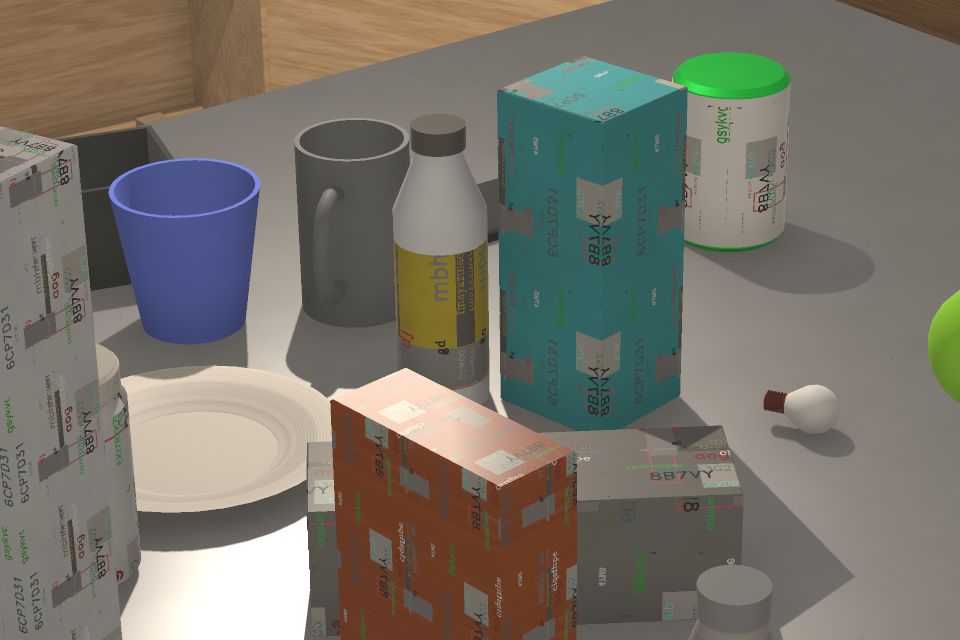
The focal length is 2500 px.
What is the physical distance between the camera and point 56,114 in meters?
2.49

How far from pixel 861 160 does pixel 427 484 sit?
796mm

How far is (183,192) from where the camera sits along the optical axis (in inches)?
59.39

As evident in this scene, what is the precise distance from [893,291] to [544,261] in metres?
0.28

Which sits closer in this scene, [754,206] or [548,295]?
[548,295]

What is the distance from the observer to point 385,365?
4.754ft

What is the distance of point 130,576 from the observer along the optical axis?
1236 mm

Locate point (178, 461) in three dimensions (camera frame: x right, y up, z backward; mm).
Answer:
(-162, -76, -1342)

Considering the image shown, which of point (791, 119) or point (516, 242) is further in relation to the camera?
point (791, 119)

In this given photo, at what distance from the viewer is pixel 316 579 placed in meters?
1.18

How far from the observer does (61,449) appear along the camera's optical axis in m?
1.04

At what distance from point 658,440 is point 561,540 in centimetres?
23.7

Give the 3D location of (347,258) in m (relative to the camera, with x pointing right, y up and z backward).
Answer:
(-0.078, 0.036, -1.474)

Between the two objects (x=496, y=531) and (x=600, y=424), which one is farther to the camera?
(x=600, y=424)

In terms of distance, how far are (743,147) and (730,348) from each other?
15.1cm

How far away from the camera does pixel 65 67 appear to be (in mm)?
2476

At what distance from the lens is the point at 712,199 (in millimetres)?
1565

